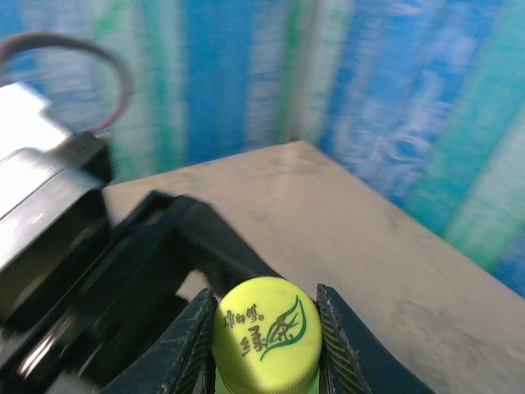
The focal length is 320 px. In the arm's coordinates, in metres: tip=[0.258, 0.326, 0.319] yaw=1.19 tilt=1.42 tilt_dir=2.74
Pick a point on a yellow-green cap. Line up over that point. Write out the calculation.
Yellow-green cap: pixel (267, 344)
Going straight down, the gripper lands at: (267, 304)
Error right in the picture: about -0.001 m
Error up in the picture: about -0.017 m
Picture right, in the arm's axes = (cos(yaw), sin(yaw)) = (cos(1.19), sin(1.19)) = (0.372, 0.928)
Picture up, in the arm's axes = (-sin(yaw), cos(yaw)) = (-0.928, 0.372)
Move = error right * picture right + error up * picture up = -0.001 * (0.372, 0.928) + (-0.017) * (-0.928, 0.372) = (0.015, -0.007) m
Target = tip + move = (0.258, 0.326) + (0.015, -0.007) = (0.273, 0.319) m
Length of the move = sqrt(0.015^2 + (-0.007)^2) = 0.017 m
Lined up to begin with (within 0.02 m)? 0.017 < 0.02, so yes
